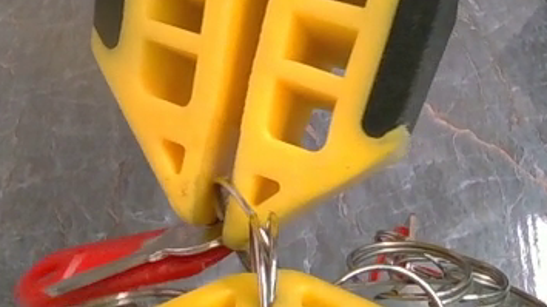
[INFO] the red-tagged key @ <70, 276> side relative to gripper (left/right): left
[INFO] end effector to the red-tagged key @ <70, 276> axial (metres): 0.018
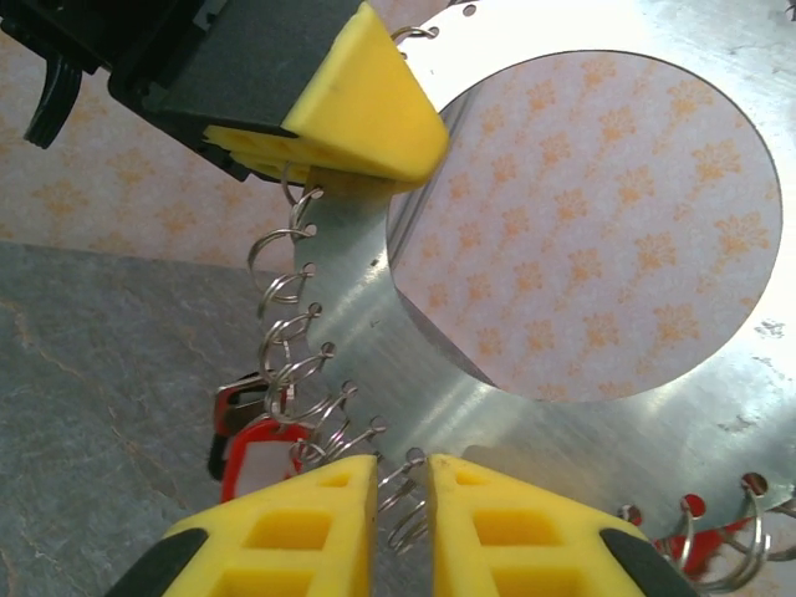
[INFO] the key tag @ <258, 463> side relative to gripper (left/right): left
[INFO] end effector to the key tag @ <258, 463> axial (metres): 0.037
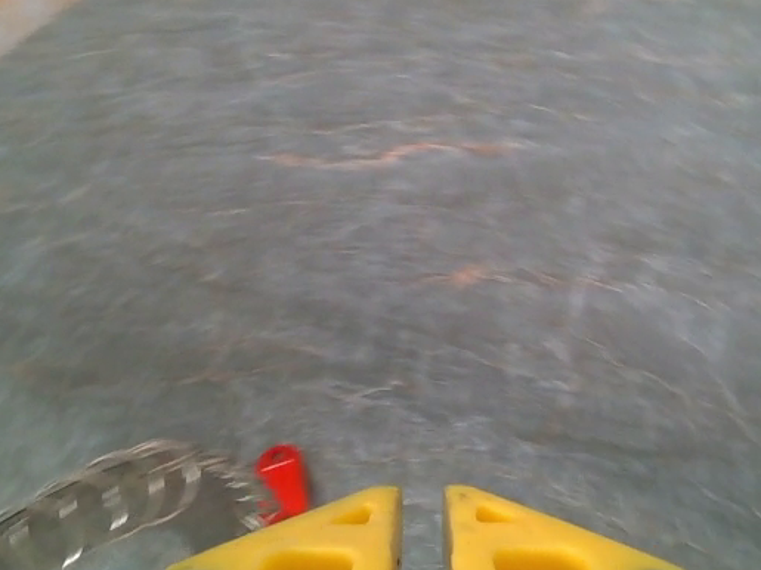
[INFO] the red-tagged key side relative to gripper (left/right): left
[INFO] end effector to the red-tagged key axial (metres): 0.136
